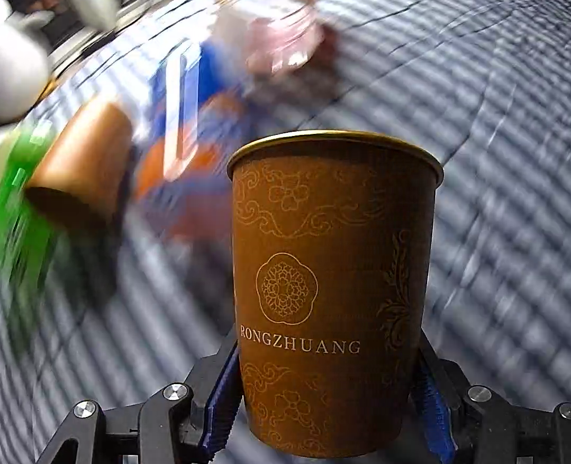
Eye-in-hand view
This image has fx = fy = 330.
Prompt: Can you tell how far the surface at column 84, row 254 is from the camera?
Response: Looks like 21.5 cm.

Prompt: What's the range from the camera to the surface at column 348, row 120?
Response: About 21.6 cm from the camera.

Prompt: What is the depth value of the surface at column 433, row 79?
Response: The depth is 22.1 cm.

